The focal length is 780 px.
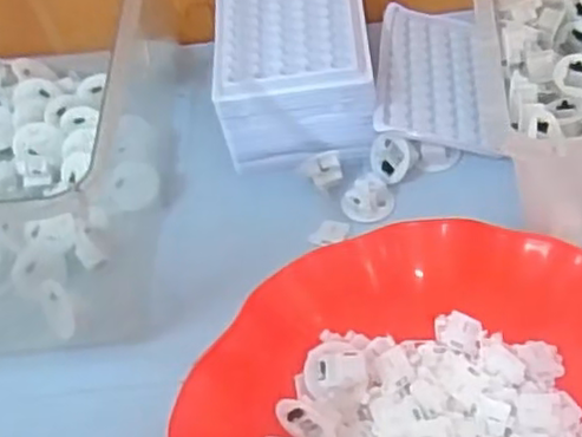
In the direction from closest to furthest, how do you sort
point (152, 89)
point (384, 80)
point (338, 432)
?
point (338, 432) < point (384, 80) < point (152, 89)

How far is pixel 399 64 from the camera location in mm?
520

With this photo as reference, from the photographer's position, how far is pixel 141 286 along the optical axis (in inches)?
18.54

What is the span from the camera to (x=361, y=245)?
39.1 cm

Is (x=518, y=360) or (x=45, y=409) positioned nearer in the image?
(x=518, y=360)

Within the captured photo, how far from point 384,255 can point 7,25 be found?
1.259ft

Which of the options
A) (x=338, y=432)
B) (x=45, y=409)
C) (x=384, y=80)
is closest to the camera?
(x=338, y=432)

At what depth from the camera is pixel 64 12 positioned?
0.615 m

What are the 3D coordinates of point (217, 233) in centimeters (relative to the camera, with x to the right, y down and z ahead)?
(-4.3, 1.0, 48.5)

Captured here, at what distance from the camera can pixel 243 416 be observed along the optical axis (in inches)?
14.33

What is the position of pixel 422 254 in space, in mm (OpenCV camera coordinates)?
(66, 18, 386)

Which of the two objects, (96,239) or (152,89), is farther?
(152,89)

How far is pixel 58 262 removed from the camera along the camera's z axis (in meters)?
0.469

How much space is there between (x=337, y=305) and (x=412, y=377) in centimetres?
5.4

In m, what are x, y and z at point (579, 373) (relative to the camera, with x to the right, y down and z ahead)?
(0.140, 0.076, 0.362)

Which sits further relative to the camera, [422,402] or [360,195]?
[360,195]

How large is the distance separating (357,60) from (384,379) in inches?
7.68

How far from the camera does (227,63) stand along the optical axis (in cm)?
49.3

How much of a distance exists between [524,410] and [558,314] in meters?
0.050

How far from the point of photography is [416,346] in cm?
39.9

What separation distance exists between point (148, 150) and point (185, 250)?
0.271 ft

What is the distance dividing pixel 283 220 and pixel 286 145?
0.051 meters

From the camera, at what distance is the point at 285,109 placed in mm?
483
